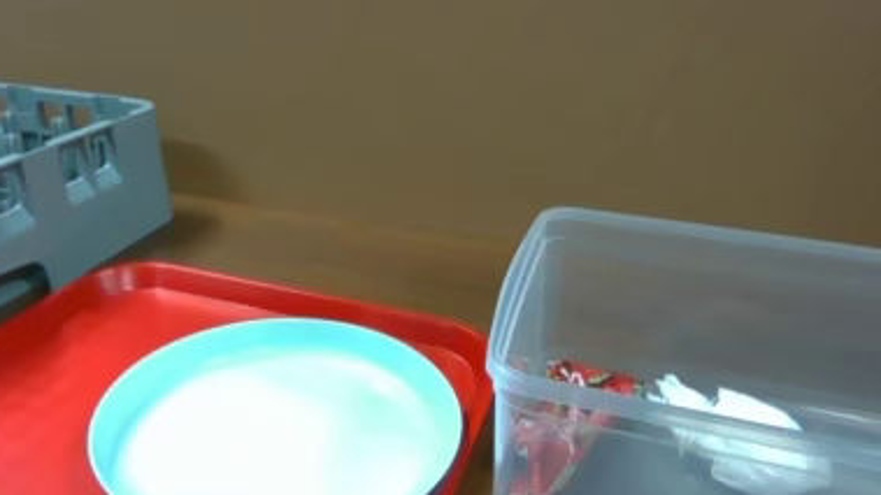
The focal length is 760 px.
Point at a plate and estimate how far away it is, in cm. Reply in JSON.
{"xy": [275, 431], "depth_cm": 39.6}
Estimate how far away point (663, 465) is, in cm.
26.9
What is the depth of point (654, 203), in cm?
58.4
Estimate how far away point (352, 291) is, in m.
0.551
